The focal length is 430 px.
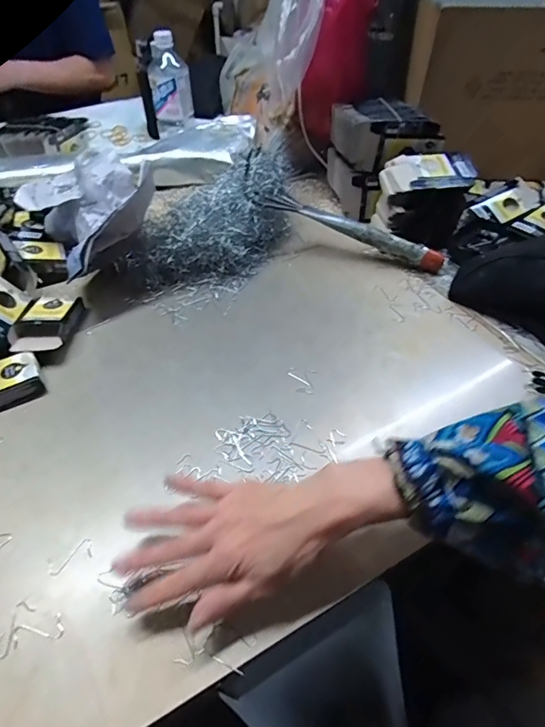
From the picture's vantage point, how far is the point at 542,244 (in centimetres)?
54.0

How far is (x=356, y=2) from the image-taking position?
1.924ft

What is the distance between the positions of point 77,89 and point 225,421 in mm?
1109

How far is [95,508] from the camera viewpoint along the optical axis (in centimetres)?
38.2

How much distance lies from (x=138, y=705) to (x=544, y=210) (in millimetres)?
760

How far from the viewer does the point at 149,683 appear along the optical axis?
29.6 cm

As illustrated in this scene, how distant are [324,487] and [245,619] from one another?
11.6 cm

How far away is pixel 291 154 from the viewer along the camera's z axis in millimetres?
804

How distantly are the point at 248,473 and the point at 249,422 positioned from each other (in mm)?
57

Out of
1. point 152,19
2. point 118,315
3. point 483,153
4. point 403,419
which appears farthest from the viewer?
point 152,19

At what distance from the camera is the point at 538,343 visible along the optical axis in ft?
1.66

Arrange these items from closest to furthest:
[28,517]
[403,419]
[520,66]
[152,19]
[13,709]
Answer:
[13,709], [28,517], [403,419], [520,66], [152,19]

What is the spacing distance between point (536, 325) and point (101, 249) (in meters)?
0.54

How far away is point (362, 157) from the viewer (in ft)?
2.11

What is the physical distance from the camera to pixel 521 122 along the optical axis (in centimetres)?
68.5

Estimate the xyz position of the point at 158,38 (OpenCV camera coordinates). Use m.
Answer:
(-0.204, -0.579, 0.763)

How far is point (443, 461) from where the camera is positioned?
11.21 inches

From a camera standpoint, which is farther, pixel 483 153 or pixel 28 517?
pixel 483 153

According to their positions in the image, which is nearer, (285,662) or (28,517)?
(285,662)

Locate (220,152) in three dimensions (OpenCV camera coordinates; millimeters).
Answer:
(-93, -380, 772)

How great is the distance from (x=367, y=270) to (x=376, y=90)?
29.8 cm

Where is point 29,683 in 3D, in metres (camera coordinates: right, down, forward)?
(-0.169, 0.222, 0.298)
